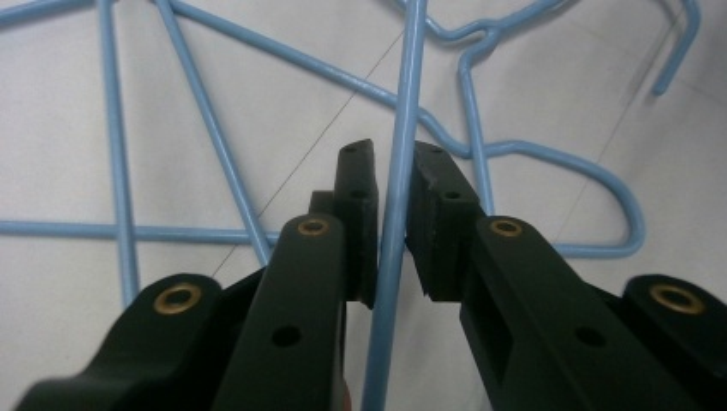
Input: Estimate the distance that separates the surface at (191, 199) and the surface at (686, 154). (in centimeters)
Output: 18.5 centimeters
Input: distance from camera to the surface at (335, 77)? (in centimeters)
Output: 14.3 centimeters
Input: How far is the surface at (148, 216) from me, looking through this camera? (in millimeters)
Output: 128 millimeters
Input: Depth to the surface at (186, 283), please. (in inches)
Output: 2.4 inches
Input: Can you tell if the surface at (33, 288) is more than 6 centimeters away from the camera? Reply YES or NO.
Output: YES
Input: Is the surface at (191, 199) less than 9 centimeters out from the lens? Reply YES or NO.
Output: NO
